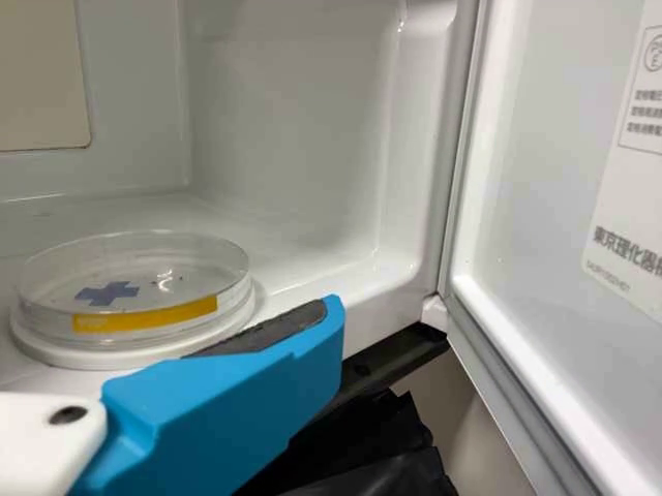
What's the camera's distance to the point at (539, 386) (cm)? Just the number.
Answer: 14.7
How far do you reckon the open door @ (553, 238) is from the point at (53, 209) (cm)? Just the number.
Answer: 33.1
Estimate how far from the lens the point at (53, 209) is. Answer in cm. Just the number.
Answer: 33.8
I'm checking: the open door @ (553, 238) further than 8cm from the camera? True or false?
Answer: True.
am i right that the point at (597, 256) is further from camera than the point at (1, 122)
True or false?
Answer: False.
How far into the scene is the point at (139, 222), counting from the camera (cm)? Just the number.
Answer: 33.1
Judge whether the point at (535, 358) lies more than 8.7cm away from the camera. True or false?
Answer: True.
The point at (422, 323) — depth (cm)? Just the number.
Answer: 27.9
